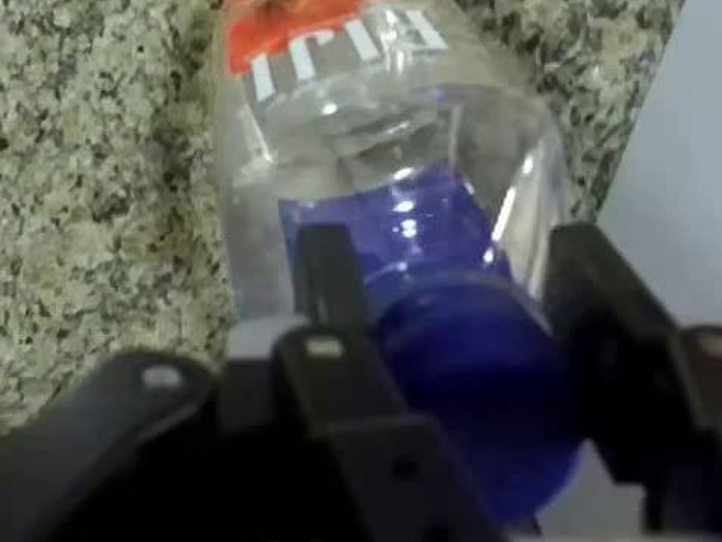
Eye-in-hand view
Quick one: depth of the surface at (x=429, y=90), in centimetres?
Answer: approx. 20.7 centimetres
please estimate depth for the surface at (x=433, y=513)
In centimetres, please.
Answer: approx. 9.4 centimetres
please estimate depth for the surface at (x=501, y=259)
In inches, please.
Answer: approx. 6.9 inches
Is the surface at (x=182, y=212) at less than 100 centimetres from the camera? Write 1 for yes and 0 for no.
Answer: 1
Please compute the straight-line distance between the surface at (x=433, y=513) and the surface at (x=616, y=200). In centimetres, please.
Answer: approx. 47.4 centimetres
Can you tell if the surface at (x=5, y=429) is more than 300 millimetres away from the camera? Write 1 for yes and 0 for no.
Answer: 1
